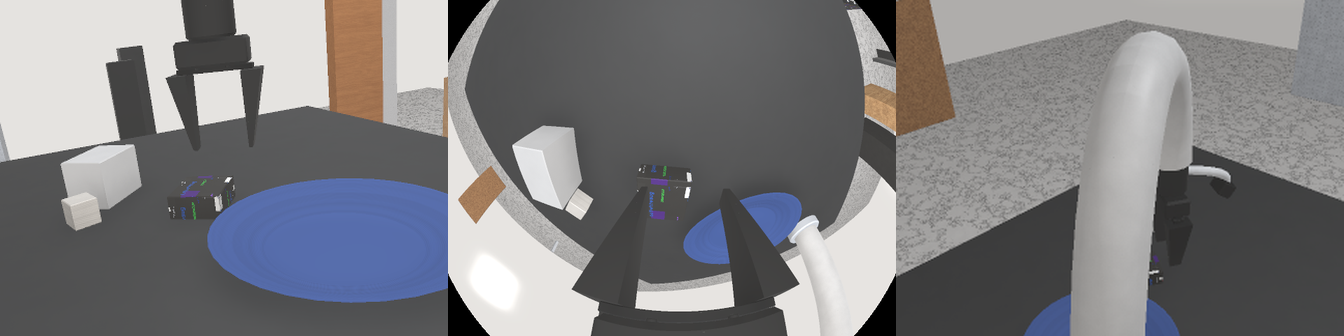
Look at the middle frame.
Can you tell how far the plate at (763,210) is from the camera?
About 21.9 cm from the camera.
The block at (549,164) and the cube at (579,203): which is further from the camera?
The farther one is the cube.
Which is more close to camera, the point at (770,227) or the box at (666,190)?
The box at (666,190) is closer to the camera.
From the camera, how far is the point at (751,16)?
It's roughly 8.3 cm from the lens.
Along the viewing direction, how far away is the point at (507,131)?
Its depth is about 15.0 cm.
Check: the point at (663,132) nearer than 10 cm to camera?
Nope
